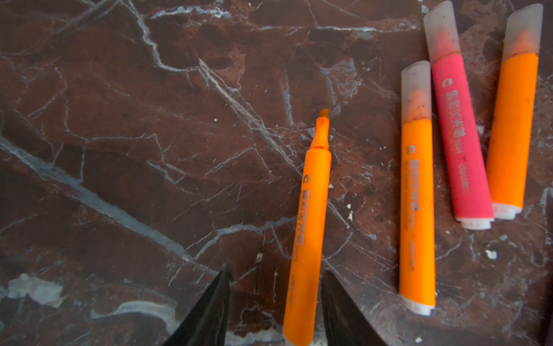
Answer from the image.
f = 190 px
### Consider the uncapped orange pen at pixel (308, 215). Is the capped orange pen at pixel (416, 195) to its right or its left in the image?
Right.

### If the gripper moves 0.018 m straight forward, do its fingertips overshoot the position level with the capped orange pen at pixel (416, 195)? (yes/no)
No.

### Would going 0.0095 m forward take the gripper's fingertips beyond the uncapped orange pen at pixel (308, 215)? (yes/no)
No.

